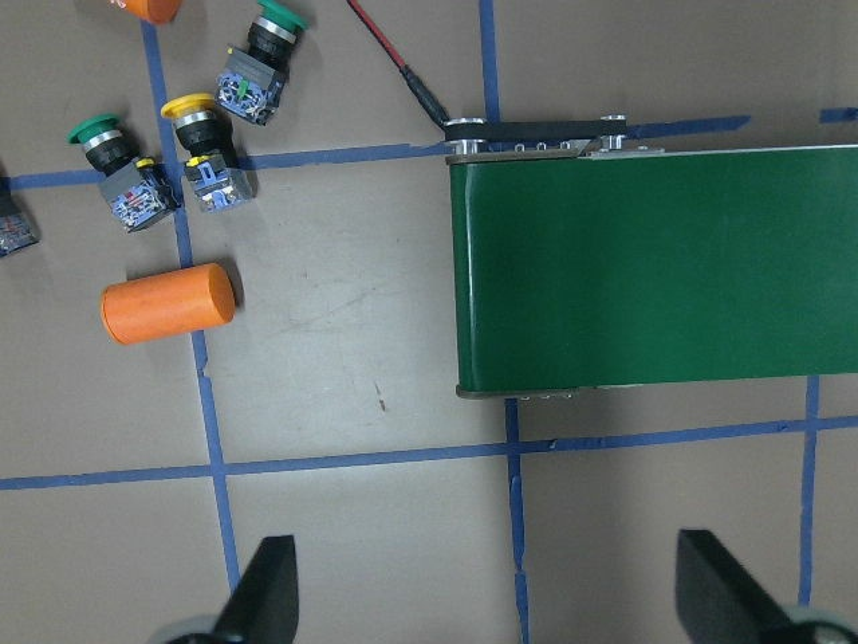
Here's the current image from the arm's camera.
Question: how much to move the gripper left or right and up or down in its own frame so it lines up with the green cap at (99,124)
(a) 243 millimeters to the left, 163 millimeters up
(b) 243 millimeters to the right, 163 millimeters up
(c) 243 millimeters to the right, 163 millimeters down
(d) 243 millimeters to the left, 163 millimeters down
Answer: (a) 243 millimeters to the left, 163 millimeters up

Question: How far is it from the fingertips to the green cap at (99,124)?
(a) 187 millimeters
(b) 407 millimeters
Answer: (b) 407 millimeters

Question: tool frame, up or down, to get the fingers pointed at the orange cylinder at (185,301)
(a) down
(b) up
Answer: (b) up

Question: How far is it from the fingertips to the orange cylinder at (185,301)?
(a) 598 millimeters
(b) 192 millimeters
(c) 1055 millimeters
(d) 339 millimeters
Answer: (d) 339 millimeters

